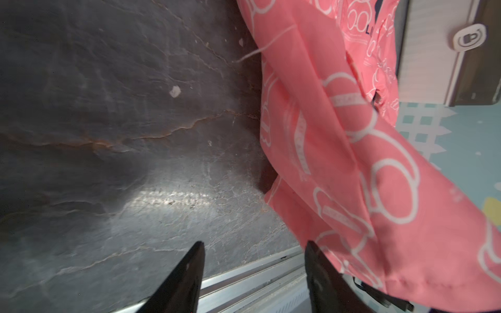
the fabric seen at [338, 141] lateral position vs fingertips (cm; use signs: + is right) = 4.7
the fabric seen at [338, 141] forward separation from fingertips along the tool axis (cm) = 2.5
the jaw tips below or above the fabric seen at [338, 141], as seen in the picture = below
